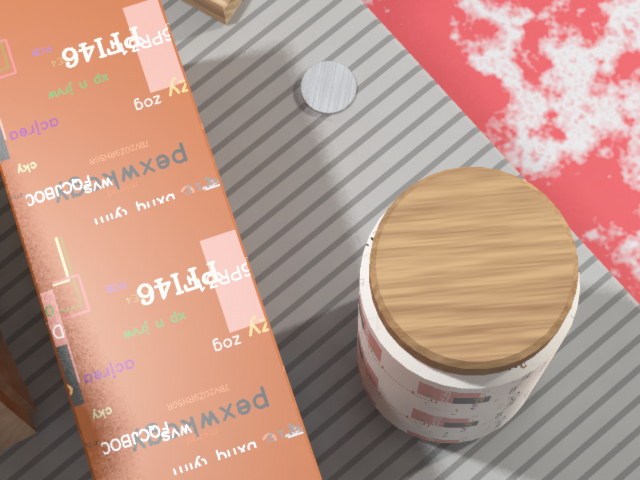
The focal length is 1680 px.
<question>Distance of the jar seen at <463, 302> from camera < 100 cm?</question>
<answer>Yes.</answer>
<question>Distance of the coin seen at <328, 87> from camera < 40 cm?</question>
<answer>No.</answer>
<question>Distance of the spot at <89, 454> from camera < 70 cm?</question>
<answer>Yes.</answer>
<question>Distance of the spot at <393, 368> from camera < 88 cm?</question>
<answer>Yes.</answer>
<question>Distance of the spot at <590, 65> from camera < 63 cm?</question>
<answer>No.</answer>
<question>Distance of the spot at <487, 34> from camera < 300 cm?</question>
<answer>Yes.</answer>
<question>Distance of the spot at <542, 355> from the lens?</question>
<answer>53.2 cm.</answer>
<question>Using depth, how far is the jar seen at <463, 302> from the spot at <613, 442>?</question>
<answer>16.4 cm.</answer>
